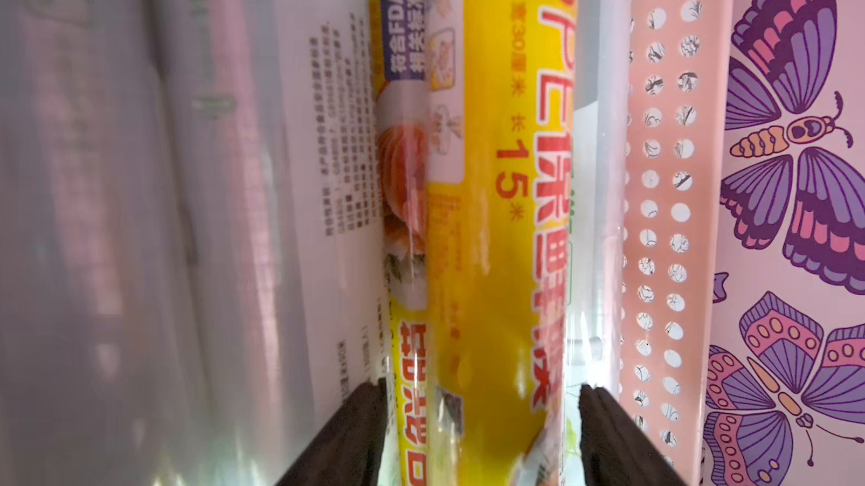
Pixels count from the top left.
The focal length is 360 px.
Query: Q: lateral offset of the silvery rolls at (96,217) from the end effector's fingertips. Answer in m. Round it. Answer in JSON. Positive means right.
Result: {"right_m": -0.07}
